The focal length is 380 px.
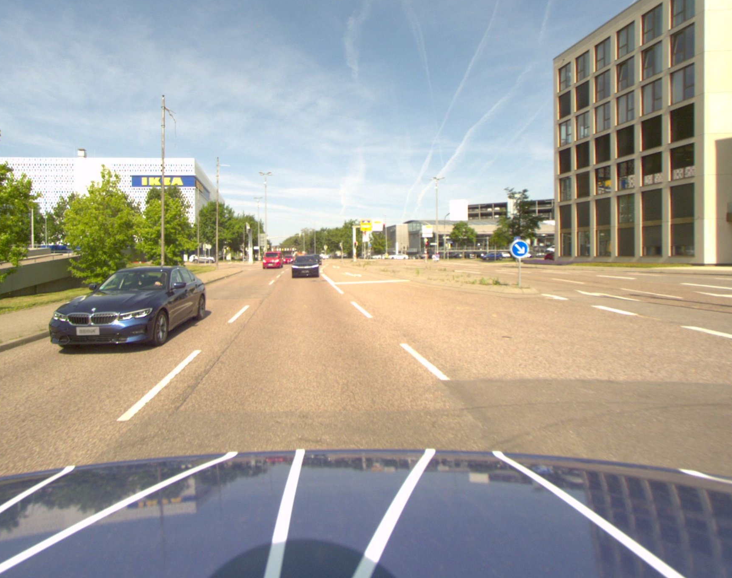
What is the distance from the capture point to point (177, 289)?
7.67m

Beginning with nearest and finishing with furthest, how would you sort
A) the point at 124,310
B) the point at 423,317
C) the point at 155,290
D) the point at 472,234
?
the point at 124,310 < the point at 155,290 < the point at 423,317 < the point at 472,234

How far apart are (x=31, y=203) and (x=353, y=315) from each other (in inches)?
514

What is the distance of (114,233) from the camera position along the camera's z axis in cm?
2342

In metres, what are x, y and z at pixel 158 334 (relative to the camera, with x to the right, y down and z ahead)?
(-3.77, 0.84, 6.54)

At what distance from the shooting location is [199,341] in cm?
755

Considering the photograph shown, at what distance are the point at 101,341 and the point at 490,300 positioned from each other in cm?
1244

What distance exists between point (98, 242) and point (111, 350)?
20789 millimetres

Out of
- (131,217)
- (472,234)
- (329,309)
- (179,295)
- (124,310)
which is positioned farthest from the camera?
(472,234)

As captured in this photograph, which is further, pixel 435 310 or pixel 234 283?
pixel 234 283

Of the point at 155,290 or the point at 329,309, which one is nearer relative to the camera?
the point at 155,290

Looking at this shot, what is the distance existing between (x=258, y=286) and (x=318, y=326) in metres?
11.7

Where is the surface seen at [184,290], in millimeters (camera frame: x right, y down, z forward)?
(-3801, 49, 7566)

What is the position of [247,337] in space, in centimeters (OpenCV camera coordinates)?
(-256, 104, 803)

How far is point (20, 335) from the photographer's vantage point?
7.24 m

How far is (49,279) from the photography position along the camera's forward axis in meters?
20.5

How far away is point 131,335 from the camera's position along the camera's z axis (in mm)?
5824

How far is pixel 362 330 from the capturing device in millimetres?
9010

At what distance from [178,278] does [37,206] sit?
9.70 m

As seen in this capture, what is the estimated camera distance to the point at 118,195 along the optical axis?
2204 cm

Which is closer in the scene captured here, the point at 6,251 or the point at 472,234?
the point at 6,251

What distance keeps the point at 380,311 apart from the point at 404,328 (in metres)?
2.78

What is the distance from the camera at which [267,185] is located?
57361mm
